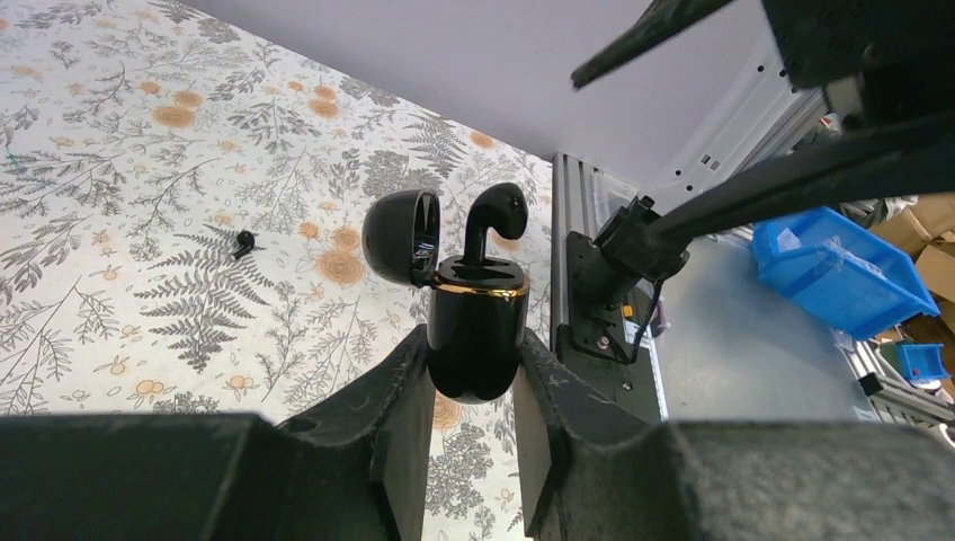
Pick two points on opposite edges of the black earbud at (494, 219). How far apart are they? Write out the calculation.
Actual size ≈ 2.0 cm
Endpoints: (465, 241), (524, 198)
Size in pixels = √((524 - 465)² + (241 - 198)²) = 73 px
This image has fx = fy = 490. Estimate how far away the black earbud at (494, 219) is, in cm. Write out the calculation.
Distance = focal length · actual size / size in pixels = 490 · 2.0 / 73 = 13.4 cm
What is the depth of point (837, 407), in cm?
65.6
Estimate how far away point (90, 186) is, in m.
0.44
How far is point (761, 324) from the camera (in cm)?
71.8
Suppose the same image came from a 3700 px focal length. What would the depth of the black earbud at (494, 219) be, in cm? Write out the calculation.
Distance = focal length · actual size / size in pixels = 3700 · 2.0 / 73 = 101.4 cm
